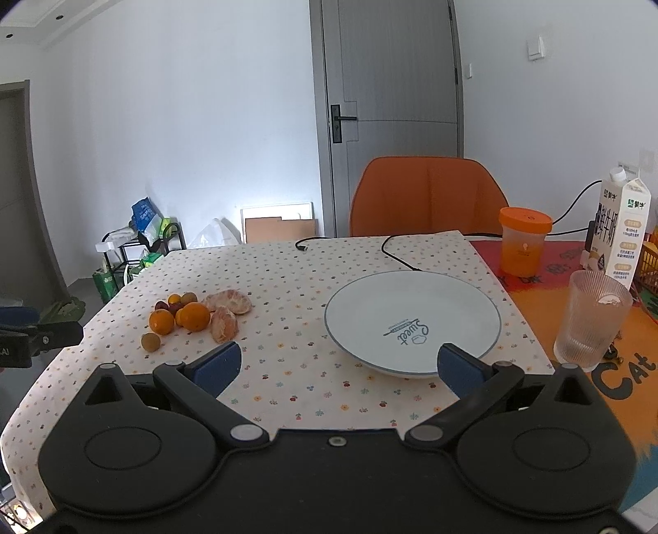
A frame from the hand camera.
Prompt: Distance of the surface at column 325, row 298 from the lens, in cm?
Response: 45.9 cm.

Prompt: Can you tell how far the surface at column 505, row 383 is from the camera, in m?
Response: Roughly 0.072 m.

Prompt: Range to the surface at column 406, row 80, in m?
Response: The surface at column 406, row 80 sits about 1.512 m away.

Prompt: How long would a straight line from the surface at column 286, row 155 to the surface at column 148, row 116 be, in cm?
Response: It's about 104.9 cm.

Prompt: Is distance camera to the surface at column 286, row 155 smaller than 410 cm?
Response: yes

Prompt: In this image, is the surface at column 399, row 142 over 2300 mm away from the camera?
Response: no

